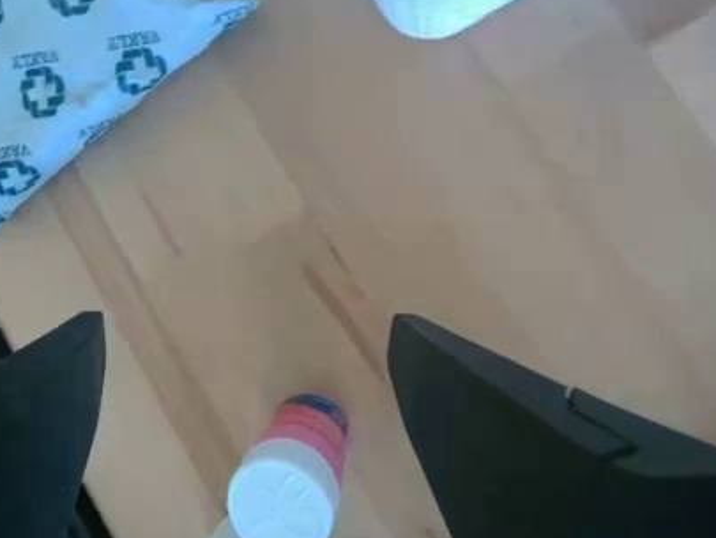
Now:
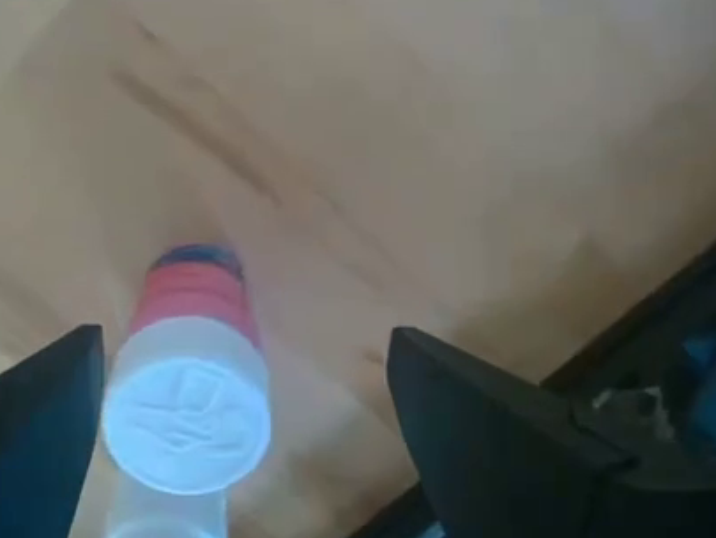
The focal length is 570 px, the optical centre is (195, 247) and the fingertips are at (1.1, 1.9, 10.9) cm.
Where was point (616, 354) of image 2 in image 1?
out of view
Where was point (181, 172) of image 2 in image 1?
[324, 344]
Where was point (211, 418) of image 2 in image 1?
[296, 510]
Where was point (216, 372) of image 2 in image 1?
[307, 482]
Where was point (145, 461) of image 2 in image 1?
[247, 522]
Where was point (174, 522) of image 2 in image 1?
out of view
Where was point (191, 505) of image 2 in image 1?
out of view
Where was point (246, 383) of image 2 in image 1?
[324, 496]
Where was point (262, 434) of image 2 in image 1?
[324, 533]
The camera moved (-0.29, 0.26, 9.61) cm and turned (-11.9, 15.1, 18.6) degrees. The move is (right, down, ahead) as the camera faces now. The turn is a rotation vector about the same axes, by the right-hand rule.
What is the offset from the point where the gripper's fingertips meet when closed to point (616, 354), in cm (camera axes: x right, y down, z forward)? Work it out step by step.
In image 1: out of view, so can't triangulate
Estimated depth: about 18.3 cm
Right of the camera: about 13.7 cm
Down from the camera: about 3.5 cm
Offset = (right, down, depth) - fingertips = (13.7, 3.5, 18.3) - (1.1, 1.9, 10.9) = (12.6, 1.6, 7.4) cm
Would closing now pinch that exact spot? no
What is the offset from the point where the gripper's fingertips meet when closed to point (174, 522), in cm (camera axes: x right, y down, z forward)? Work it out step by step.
In image 1: out of view, so can't triangulate
Estimated depth: about 16.7 cm
Right of the camera = (x - centre x) * depth / focal length = (174 - 195) * 16.7 / 570 = -0.6 cm
Down from the camera = (y - centre y) * depth / focal length = (522 - 247) * 16.7 / 570 = 8.1 cm
Offset = (right, down, depth) - fingertips = (-0.6, 8.1, 16.7) - (1.1, 1.9, 10.9) = (-1.7, 6.2, 5.8) cm
Would closing now pinch that exact spot? no
